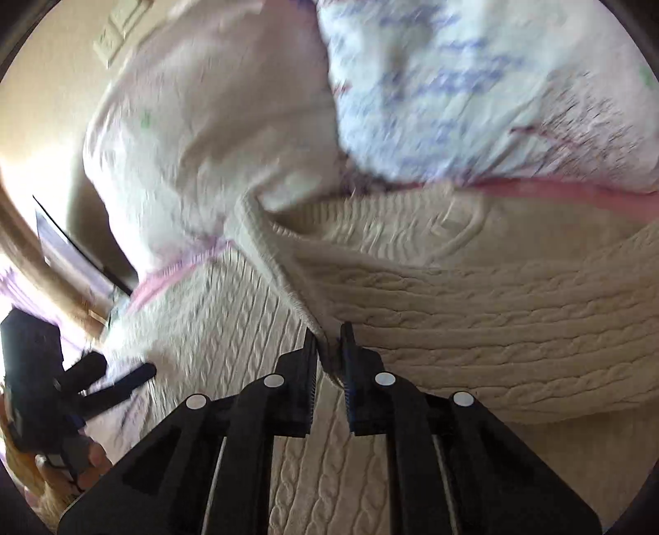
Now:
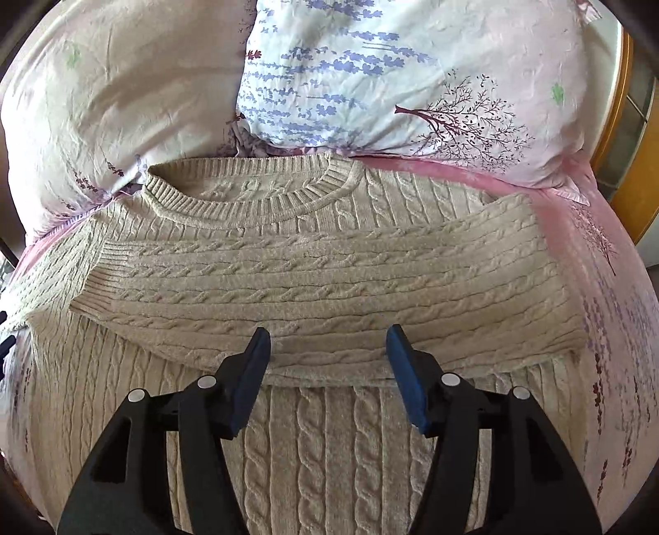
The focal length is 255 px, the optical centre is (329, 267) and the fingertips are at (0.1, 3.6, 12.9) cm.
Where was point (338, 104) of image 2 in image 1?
[449, 131]
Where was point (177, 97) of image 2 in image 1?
[274, 142]
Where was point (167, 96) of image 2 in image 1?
[262, 142]
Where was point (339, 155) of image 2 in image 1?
[458, 185]
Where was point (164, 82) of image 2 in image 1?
[255, 129]
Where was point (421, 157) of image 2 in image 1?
[541, 177]
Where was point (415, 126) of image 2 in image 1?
[533, 144]
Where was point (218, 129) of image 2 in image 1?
[327, 171]
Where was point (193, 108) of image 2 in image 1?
[295, 152]
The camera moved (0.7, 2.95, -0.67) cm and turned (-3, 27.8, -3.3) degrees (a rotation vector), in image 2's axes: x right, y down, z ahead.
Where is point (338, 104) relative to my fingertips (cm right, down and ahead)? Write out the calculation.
Same point in image 1: (449, 131)
Lens distortion: too large to triangulate
Depth by eye ≈ 18.3 cm
Right of the camera ≈ 0.8 cm
Down from the camera ≈ -13.8 cm
From the fingertips = (right, down, depth) - fingertips = (0.8, -13.8, 18.3) - (0.1, 3.6, 12.9) = (0.7, -17.4, 5.4) cm
Between the fingers? no
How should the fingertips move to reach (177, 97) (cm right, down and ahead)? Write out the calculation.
Same point in image 1: (274, 142)
Lens distortion: too large to triangulate
Depth by eye ≈ 17.1 cm
Right of the camera ≈ -14.6 cm
Down from the camera ≈ -16.4 cm
From the fingertips = (right, down, depth) - fingertips = (-14.6, -16.4, 17.1) - (0.1, 3.6, 12.9) = (-14.7, -20.0, 4.2) cm
Between the fingers? no
